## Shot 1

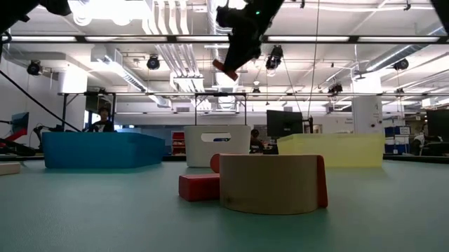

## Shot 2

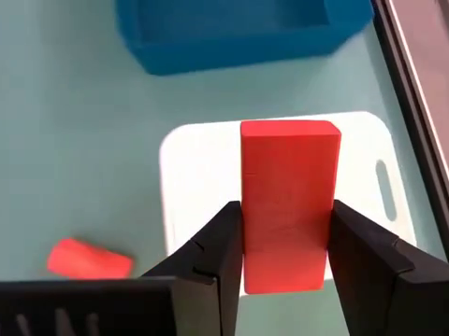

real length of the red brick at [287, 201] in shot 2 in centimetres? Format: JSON {"answer_cm": 6.0}
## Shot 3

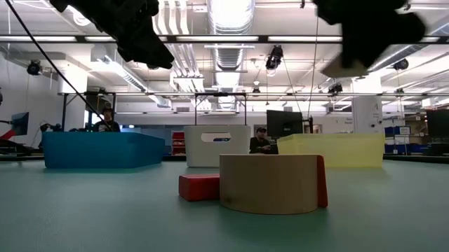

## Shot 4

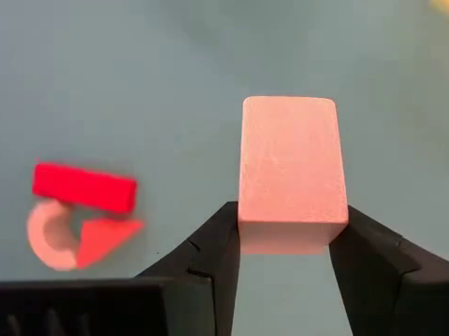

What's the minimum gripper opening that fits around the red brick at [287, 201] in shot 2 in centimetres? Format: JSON {"answer_cm": 2.8}
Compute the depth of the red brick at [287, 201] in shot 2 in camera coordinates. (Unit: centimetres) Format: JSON {"answer_cm": 9.2}
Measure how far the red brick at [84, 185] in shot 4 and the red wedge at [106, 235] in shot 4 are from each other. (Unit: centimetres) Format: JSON {"answer_cm": 5.0}
